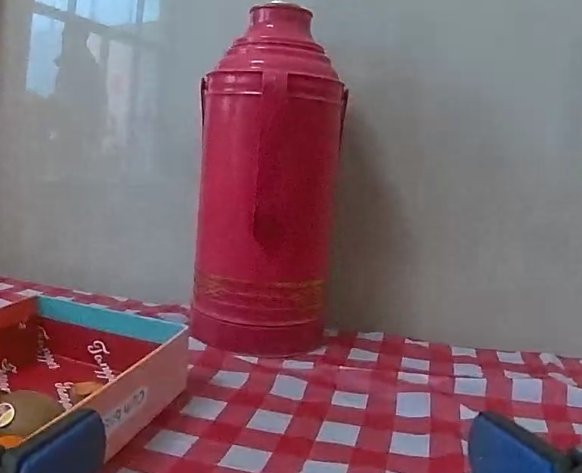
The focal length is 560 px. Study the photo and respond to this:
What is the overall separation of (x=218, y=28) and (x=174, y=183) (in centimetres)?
20.9

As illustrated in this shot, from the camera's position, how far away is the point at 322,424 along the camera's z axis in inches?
16.53

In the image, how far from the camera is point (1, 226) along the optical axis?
0.79 meters

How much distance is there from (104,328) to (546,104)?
538 mm

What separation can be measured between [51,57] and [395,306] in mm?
595

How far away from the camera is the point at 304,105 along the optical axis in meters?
0.52

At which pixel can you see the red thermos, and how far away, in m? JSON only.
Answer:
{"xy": [266, 193], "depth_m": 0.513}

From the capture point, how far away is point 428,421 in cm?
43.4

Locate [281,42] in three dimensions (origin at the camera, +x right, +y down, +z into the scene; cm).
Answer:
(-0.9, -19.3, 53.7)

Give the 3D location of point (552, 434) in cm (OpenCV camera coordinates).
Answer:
(22.0, 16.1, 41.3)

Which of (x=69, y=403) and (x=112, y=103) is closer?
(x=69, y=403)

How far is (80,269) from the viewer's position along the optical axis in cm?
76.6

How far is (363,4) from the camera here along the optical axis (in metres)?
0.64

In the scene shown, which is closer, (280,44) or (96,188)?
(280,44)

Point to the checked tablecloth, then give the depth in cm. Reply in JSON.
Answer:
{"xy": [342, 450], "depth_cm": 38.4}

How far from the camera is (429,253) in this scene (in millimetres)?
654

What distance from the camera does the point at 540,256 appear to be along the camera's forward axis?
62.3 centimetres

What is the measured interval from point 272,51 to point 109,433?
14.83 inches

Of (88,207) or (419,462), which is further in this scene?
(88,207)
